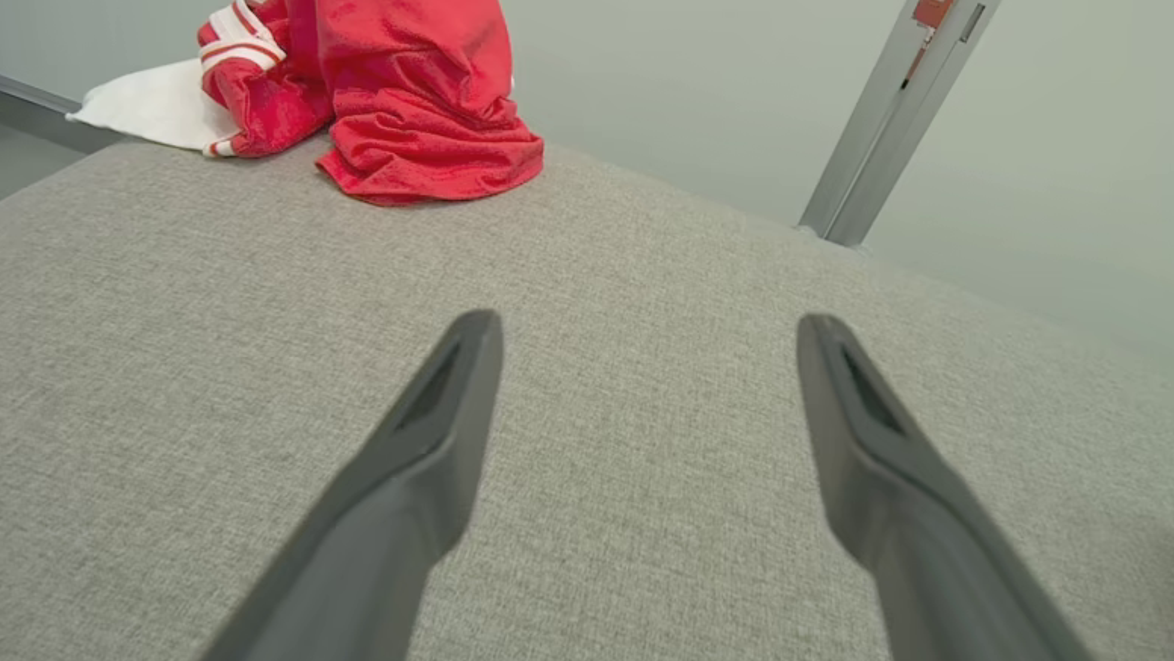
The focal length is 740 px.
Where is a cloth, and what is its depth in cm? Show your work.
Pixel: (374, 46)
Edges: (202, 79), (510, 58)
Size in the image = sqrt((510 - 202)^2 + (79 - 58)^2) = 309 px
True size: about 15.2 cm
Distance = focal length * true size / size in the image = 740 * 15.2 / 309 = 36.4 cm
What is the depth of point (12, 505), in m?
0.191
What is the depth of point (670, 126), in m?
0.761
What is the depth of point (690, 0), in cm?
69.5
